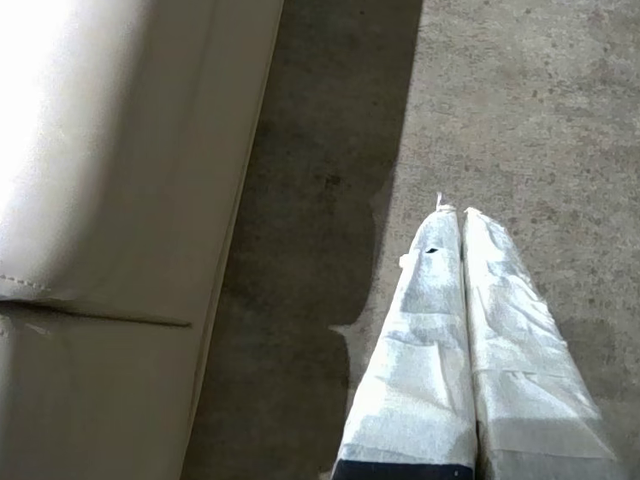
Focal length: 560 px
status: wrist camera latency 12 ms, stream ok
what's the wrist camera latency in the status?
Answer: The wrist camera latency is 12 ms.
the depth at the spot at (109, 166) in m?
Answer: 0.259 m
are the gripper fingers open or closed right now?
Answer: closed, or very nearly
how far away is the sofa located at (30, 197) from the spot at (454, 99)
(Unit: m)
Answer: 0.533 m
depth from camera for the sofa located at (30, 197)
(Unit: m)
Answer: 0.241 m
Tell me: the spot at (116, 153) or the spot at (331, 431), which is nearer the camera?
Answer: the spot at (116, 153)
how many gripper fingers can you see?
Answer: two
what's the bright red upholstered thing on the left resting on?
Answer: it's beige, not red; it's on a grey-brown floor
